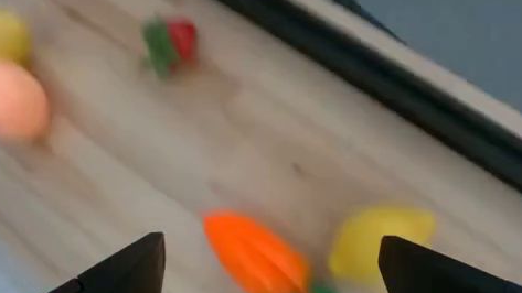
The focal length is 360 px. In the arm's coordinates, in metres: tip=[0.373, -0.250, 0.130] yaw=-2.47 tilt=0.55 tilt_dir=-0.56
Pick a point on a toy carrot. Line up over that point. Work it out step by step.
Toy carrot: at (259, 261)
Going straight down, the gripper lands at: (288, 249)
Offset right in the image ≈ -0.016 m
Offset up in the image ≈ -0.007 m
Image right, in the arm's axes = (cos(yaw), sin(yaw)) = (cos(-2.47), sin(-2.47)) = (-0.783, -0.622)
Image up, in the arm's axes = (-sin(yaw), cos(yaw)) = (0.622, -0.783)
Move = offset right · image right + offset up · image up = -0.016 · (-0.783, -0.622) + (-0.007) · (0.622, -0.783) = (0.008, 0.015) m
Goal = tip + move = (0.373, -0.250) + (0.008, 0.015) = (0.381, -0.235) m
Length of the move = √(0.008² + 0.015²) = 0.017 m
Lined up to begin with (within 0.02 m)? 0.017 < 0.02, so yes
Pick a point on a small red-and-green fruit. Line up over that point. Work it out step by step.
Small red-and-green fruit: at (171, 43)
Going straight down, the gripper lands at: (288, 249)
Offset right in the image ≈ -0.071 m
Offset up in the image ≈ 0.131 m
Image right, in the arm's axes = (cos(yaw), sin(yaw)) = (cos(-2.47), sin(-2.47)) = (-0.783, -0.622)
Image up, in the arm's axes = (-sin(yaw), cos(yaw)) = (0.622, -0.783)
Move = offset right · image right + offset up · image up = -0.071 · (-0.783, -0.622) + 0.131 · (0.622, -0.783) = (0.137, -0.058) m
Goal = tip + move = (0.373, -0.250) + (0.137, -0.058) = (0.510, -0.308) m
Length of the move = √(0.137² + (-0.058)²) = 0.149 m
Lined up to begin with (within 0.02 m)? 0.149 ≥ 0.02, so no
